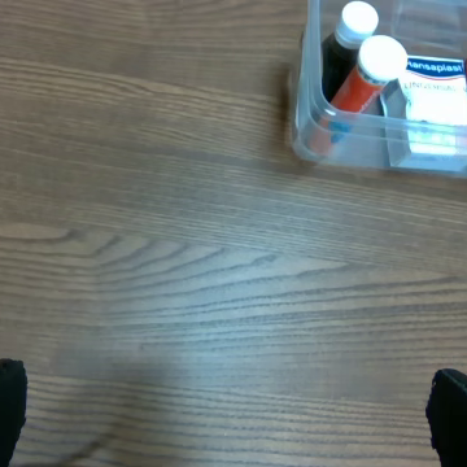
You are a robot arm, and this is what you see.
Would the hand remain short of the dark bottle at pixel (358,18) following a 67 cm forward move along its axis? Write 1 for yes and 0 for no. 0
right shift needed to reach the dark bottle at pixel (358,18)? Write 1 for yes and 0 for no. 1
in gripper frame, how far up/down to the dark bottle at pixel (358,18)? 8.0 cm up
